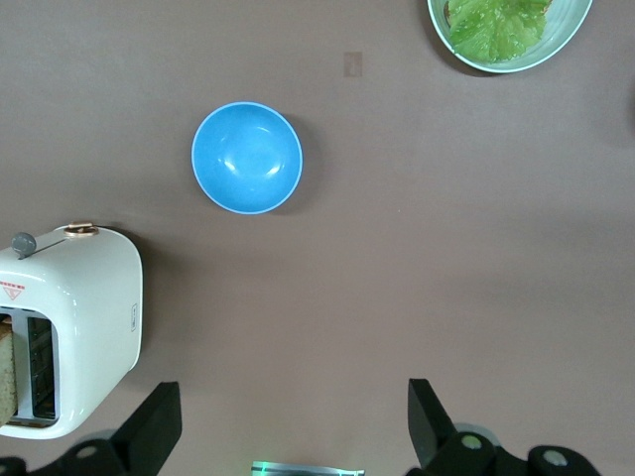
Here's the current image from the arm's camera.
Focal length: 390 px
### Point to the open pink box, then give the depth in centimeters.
I can't tell, because I don't see any open pink box.

